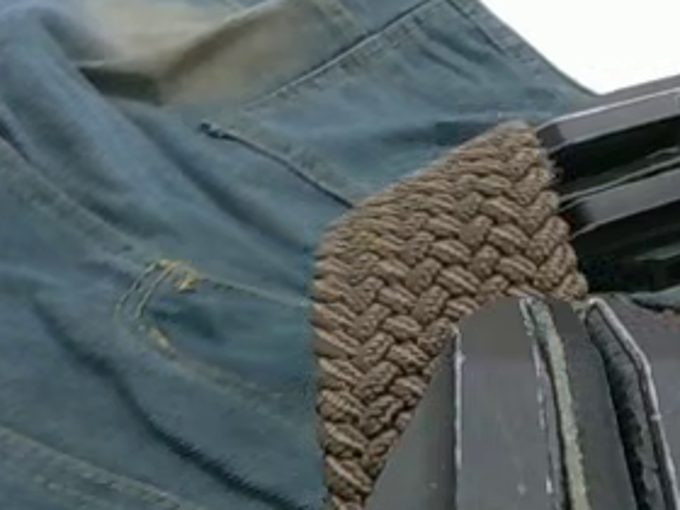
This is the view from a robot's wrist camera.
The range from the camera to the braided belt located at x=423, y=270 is 129 millimeters.
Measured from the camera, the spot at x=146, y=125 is 386 millimeters away.
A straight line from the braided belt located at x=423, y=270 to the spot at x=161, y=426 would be 134 millimeters long.
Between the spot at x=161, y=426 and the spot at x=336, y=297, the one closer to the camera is the spot at x=336, y=297.
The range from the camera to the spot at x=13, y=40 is 410 millimeters.
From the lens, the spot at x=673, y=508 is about 59 millimeters away.
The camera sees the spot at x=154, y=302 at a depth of 282 millimeters.
